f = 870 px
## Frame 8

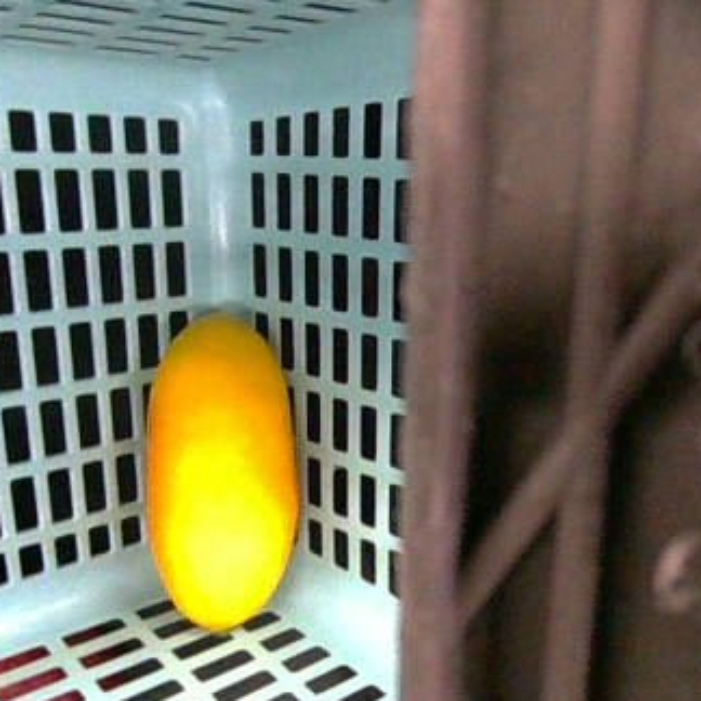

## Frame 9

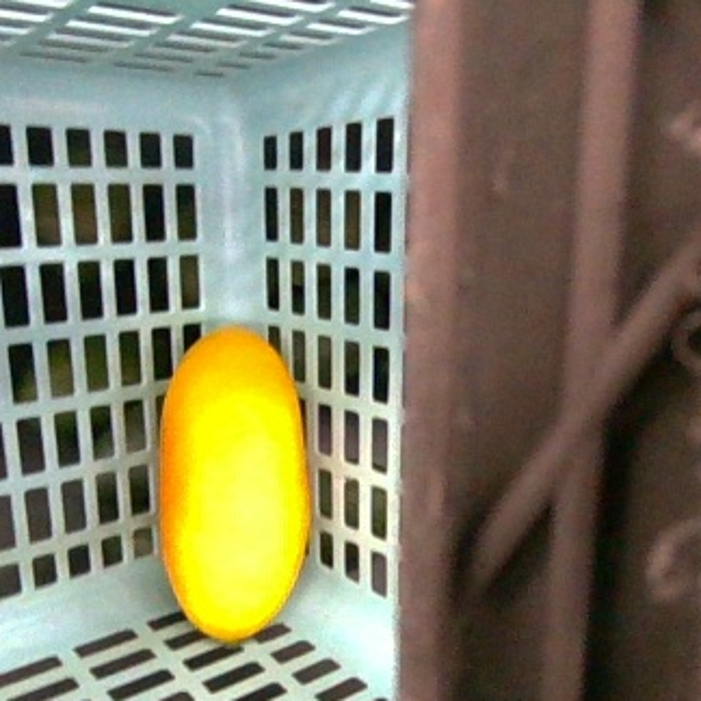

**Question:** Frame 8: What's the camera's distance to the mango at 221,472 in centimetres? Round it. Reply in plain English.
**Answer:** Approximately 30cm.

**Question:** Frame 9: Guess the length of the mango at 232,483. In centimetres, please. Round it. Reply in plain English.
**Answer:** My estimate is 11cm.

